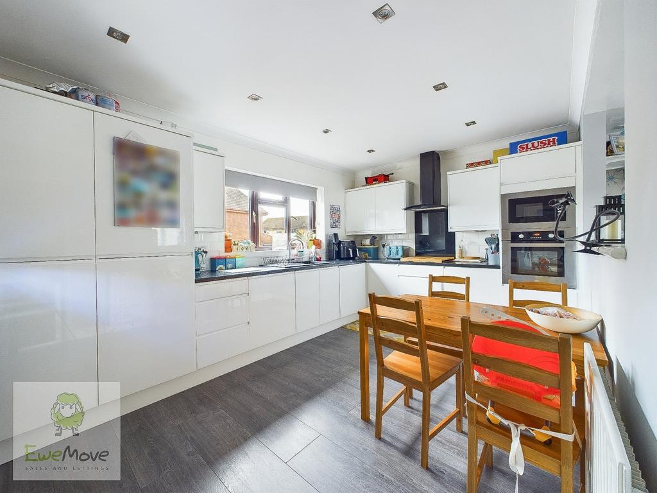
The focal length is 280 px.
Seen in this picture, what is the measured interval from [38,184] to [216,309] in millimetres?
1483

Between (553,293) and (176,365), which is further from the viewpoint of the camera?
(553,293)

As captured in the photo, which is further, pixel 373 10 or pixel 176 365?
pixel 176 365

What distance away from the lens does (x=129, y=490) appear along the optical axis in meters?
1.42

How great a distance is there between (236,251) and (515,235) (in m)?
3.27

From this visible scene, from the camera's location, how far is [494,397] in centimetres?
119

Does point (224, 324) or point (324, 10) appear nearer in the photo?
point (324, 10)

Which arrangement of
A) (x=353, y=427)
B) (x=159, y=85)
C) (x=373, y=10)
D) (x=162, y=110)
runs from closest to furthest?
(x=373, y=10), (x=353, y=427), (x=159, y=85), (x=162, y=110)

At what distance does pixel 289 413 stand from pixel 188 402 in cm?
86

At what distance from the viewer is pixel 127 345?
2006 mm

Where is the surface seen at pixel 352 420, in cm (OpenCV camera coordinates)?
(17, 120, 192)

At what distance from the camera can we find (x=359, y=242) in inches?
202

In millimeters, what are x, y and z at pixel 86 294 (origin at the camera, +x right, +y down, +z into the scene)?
(-1587, 318, 1829)

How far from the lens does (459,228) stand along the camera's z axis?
3770mm

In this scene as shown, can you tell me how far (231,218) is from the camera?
355 cm

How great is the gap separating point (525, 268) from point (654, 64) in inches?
110

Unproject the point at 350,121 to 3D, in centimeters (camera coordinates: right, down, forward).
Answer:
(24, -134, 298)

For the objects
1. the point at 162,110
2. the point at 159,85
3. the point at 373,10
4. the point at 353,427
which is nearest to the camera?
the point at 373,10

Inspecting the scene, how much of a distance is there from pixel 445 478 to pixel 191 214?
2502 millimetres

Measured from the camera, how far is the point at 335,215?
15.8 ft

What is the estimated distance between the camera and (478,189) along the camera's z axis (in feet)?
11.7

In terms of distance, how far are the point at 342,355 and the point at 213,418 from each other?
1.41 metres

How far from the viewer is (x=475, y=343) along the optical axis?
4.30 feet
